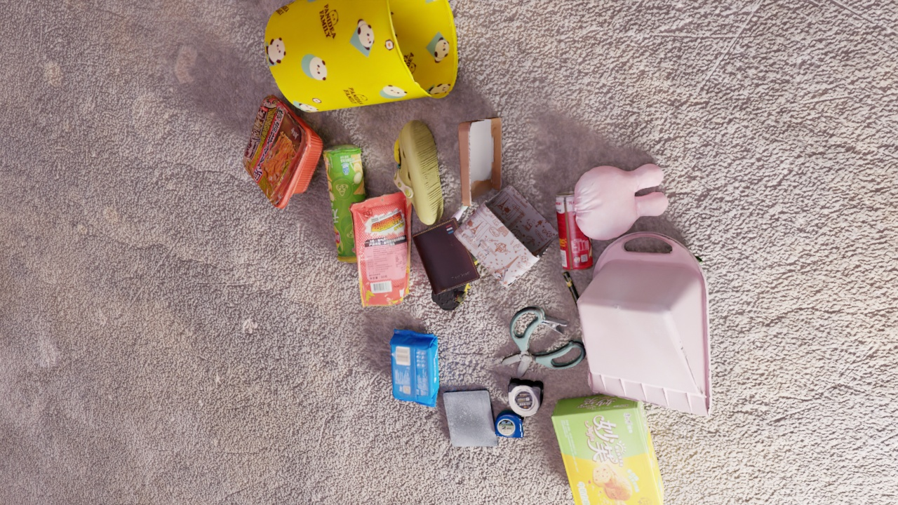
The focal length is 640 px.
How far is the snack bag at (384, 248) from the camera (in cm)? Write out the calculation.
Edge pixels: (379, 196), (392, 304)
Real span across the view ~ 20.5 cm
Span in pixels = sqrt((392 - 379)**2 + (304 - 196)**2) = 109 px
Depth = focal length * real span / span in pixels = 640 * 20.5 / 109 = 120.4 cm
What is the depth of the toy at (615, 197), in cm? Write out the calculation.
Edge pixels: (574, 202), (668, 202)
Real span across the view ~ 15.6 cm
Span in pixels = 668 - 574 = 94 px
Depth = focal length * real span / span in pixels = 640 * 15.6 / 94 = 106.2 cm
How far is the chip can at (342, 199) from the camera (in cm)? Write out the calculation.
Edge pixels: (340, 145), (355, 262)
Real span across the view ~ 22.3 cm
Span in pixels = sqrt((355 - 340)**2 + (262 - 145)**2) = 118 px
Depth = focal length * real span / span in pixels = 640 * 22.3 / 118 = 120.9 cm
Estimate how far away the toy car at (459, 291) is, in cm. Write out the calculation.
Edge pixels: (472, 256), (435, 302)
Real span across the view ~ 11.1 cm
Span in pixels = sqrt((472 - 435)**2 + (302 - 256)**2) = 59 px
Depth = focal length * real span / span in pixels = 640 * 11.1 / 59 = 120.4 cm
